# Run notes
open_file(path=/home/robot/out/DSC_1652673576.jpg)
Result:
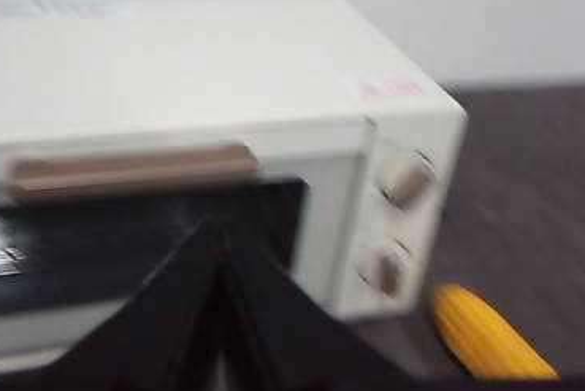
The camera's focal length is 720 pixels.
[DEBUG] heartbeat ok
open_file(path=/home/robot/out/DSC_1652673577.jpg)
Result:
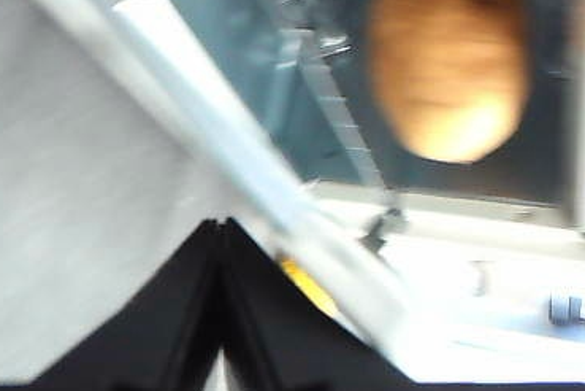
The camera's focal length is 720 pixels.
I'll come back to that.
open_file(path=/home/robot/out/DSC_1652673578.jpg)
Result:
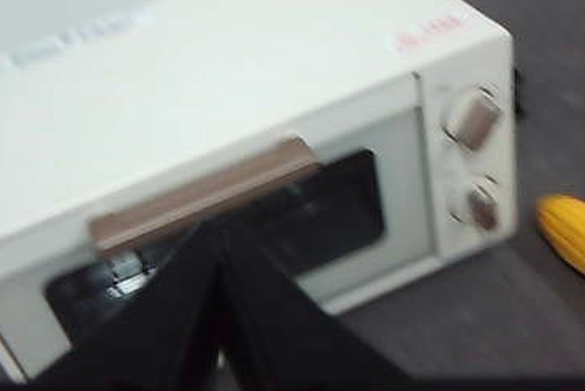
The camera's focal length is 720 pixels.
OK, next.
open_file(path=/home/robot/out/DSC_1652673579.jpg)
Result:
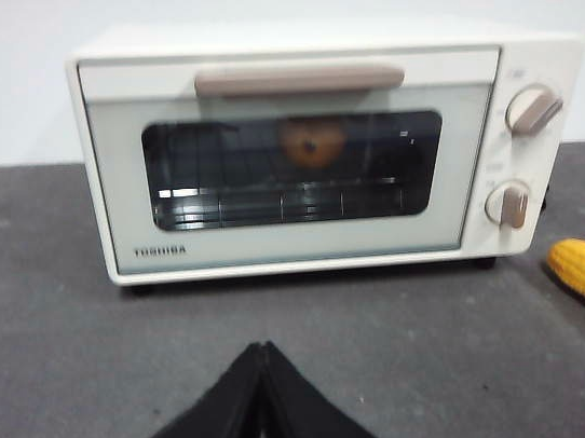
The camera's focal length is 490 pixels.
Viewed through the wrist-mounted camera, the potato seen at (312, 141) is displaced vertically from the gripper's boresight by 1.0 in up.
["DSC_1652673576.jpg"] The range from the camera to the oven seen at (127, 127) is 15.7 in.
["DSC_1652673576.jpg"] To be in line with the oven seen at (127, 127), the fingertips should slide 2.0 in left.
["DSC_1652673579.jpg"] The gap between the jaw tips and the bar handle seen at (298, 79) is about 9.4 in.
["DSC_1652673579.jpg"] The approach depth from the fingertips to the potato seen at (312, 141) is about 10.4 in.
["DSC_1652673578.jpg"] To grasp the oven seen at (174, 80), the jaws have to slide left.
